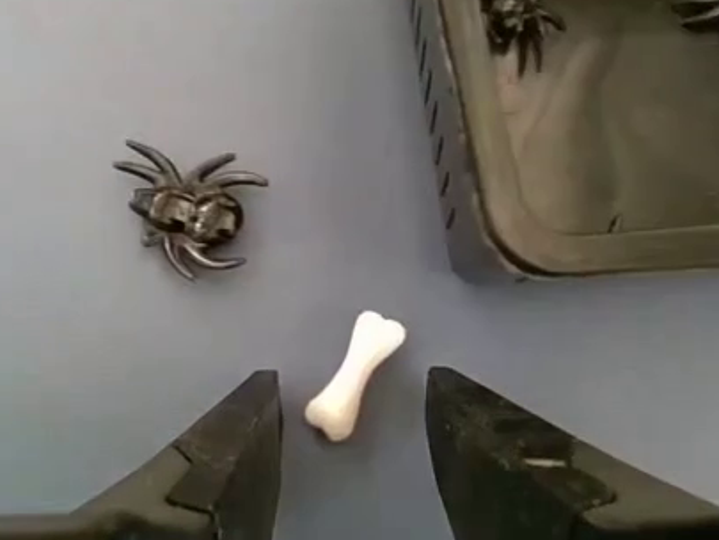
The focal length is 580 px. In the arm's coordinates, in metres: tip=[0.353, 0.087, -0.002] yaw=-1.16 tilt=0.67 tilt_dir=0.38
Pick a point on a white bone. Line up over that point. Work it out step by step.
White bone: at (359, 377)
Spot straight below the gripper: (349, 405)
Error right in the image ≈ 0.002 m
Error up in the image ≈ 0.005 m
Image right, in the arm's axes = (cos(yaw), sin(yaw)) = (cos(-1.16), sin(-1.16)) = (0.399, -0.917)
Image up, in the arm's axes = (-sin(yaw), cos(yaw)) = (0.917, 0.399)
Move = error right * image right + error up * image up = 0.002 * (0.399, -0.917) + 0.005 * (0.917, 0.399) = (0.005, 0.000) m
Goal = tip + move = (0.353, 0.087) + (0.005, 0.000) = (0.358, 0.087) m
Distance to move = sqrt(0.005^2 + 0.000^2) = 0.005 m
Lined up before moving (within 0.02 m)? 0.005 < 0.02, so yes
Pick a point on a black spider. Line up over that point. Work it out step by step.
Black spider: at (187, 206)
Spot straight below the gripper: (349, 405)
Error right in the image ≈ -0.033 m
Error up in the image ≈ 0.039 m
Image right, in the arm's axes = (cos(yaw), sin(yaw)) = (cos(-1.16), sin(-1.16)) = (0.399, -0.917)
Image up, in the arm's axes = (-sin(yaw), cos(yaw)) = (0.917, 0.399)
Move = error right * image right + error up * image up = -0.033 * (0.399, -0.917) + 0.039 * (0.917, 0.399) = (0.023, 0.046) m
Goal = tip + move = (0.353, 0.087) + (0.023, 0.046) = (0.376, 0.133) m
Distance to move = sqrt(0.023^2 + 0.046^2) = 0.051 m
Lined up before moving (within 0.02 m)? 0.051 >= 0.02, so no
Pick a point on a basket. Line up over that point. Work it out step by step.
Basket: at (652, 150)
Spot straight below the gripper: (349, 405)
Error right in the image ≈ 0.068 m
Error up in the image ≈ 0.056 m
Image right, in the arm's axes = (cos(yaw), sin(yaw)) = (cos(-1.16), sin(-1.16)) = (0.399, -0.917)
Image up, in the arm's axes = (-sin(yaw), cos(yaw)) = (0.917, 0.399)
Move = error right * image right + error up * image up = 0.068 * (0.399, -0.917) + 0.056 * (0.917, 0.399) = (0.078, -0.040) m
Goal = tip + move = (0.353, 0.087) + (0.078, -0.040) = (0.431, 0.047) m
Distance to move = sqrt(0.078^2 + (-0.040)^2) = 0.088 m
Lined up before moving (within 0.02 m)? 0.088 >= 0.02, so no
